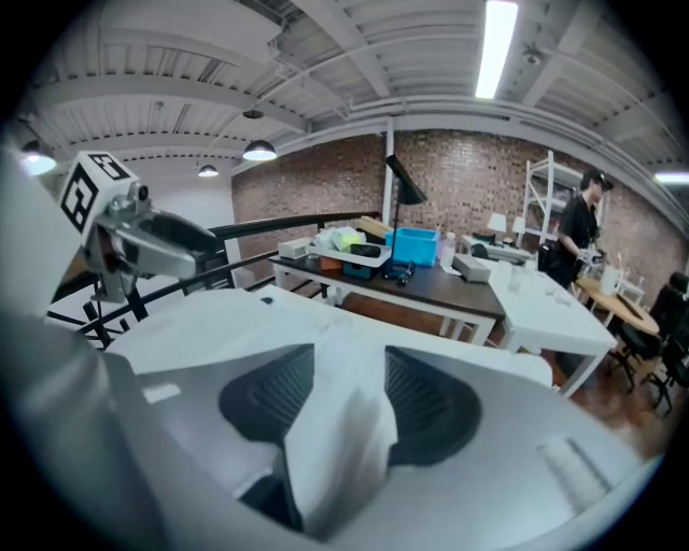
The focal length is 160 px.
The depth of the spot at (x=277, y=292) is 0.56 metres.
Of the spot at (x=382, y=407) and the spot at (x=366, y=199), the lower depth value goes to the spot at (x=382, y=407).
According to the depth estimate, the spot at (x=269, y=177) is 3.78 metres from the camera.
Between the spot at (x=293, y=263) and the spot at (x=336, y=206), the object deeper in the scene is the spot at (x=336, y=206).
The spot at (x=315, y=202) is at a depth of 3.30 metres.
